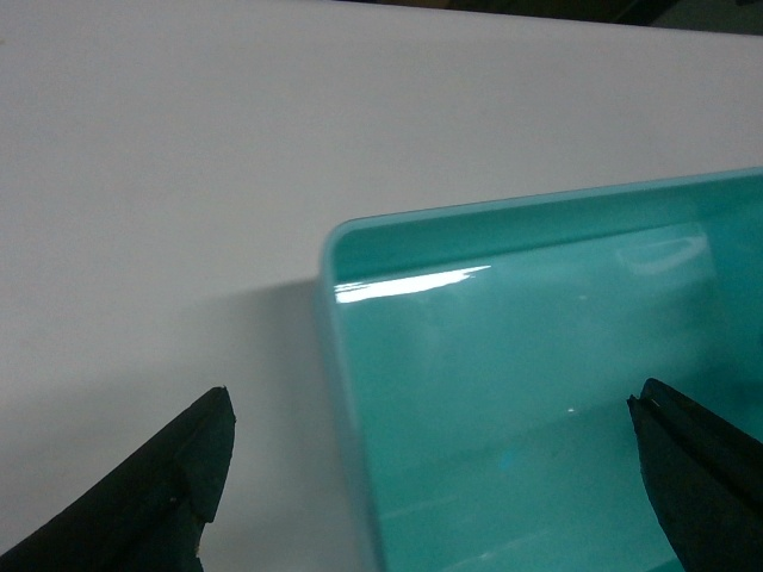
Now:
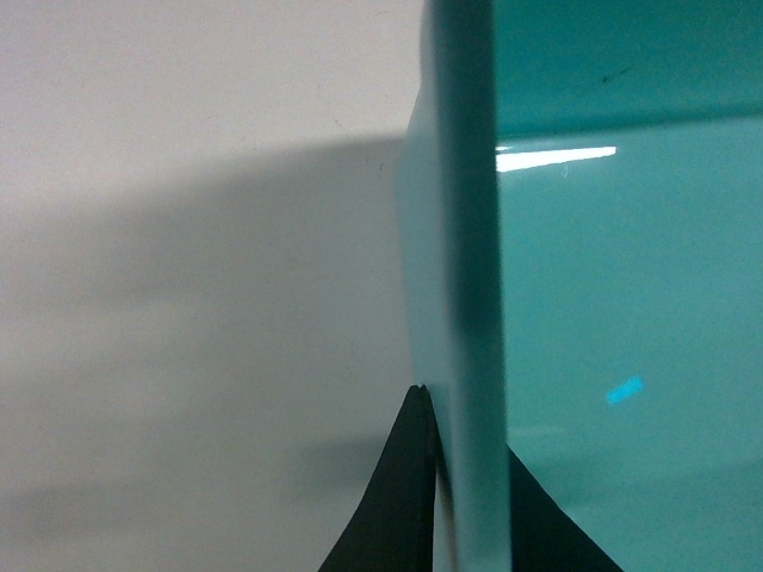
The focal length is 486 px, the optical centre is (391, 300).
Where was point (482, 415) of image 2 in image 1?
on the gripper
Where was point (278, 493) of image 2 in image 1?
[269, 487]
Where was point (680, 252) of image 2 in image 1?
[465, 334]
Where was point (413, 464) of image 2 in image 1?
on the gripper
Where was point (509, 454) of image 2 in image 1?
on the gripper
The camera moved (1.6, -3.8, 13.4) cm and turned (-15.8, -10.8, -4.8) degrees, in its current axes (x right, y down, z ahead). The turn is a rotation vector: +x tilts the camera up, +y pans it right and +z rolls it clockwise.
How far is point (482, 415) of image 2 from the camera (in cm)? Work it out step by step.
In image 1: it moves with the camera, so can't triangulate
Depth by eye ~ 6.8 cm
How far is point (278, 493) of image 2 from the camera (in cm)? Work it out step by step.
In image 1: (269, 487)
Lens distortion: small
With the camera's turn undone = (269, 487) rotated by (15.8, 10.8, 4.8) degrees = (359, 335)
Shift in y = 335 - 493 = -158 px
Pixels from centre = 335 - 300 = 35 px
Depth = (focal length * move down - pixels from centre * move ahead) / shift = (486 * (-3.8) - 35 * 13.4) / (-158) = (-1846.8 - 469) / (-158) = -2315.8 / (-158) = 14.7 cm
